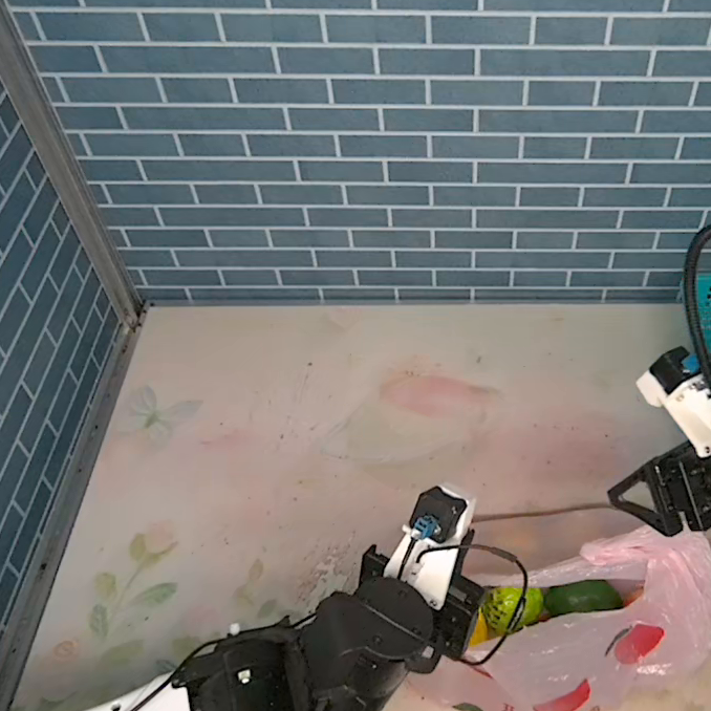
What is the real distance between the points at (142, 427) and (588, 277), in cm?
71.2
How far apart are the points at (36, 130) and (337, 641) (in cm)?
86.4
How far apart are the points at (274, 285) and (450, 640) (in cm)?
79.8
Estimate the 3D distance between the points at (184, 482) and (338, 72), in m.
0.570
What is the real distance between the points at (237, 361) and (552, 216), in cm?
52.4
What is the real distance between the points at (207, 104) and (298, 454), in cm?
48.0
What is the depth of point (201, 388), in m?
1.134
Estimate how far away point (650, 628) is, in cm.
74.3
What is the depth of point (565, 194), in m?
1.119
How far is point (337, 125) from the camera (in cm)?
103.4
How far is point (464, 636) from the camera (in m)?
0.603
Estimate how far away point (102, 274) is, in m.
1.203
